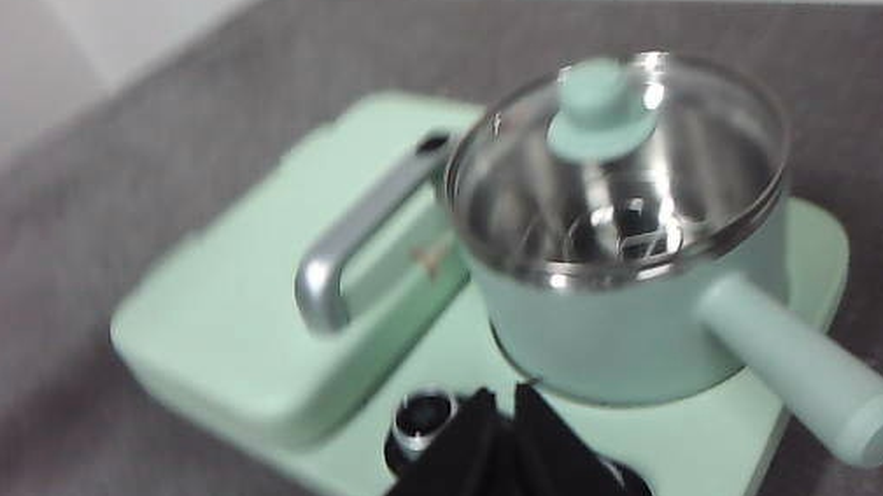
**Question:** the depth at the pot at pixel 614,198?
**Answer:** 421 millimetres

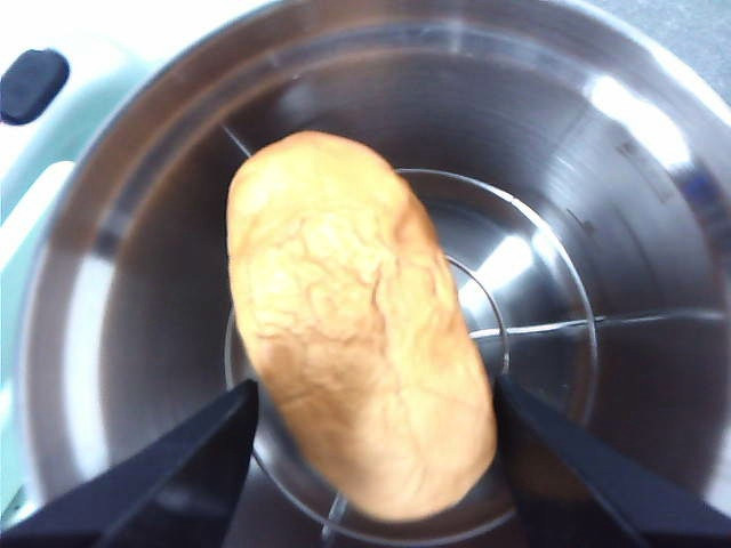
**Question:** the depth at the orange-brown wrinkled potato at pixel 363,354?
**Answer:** 103 millimetres

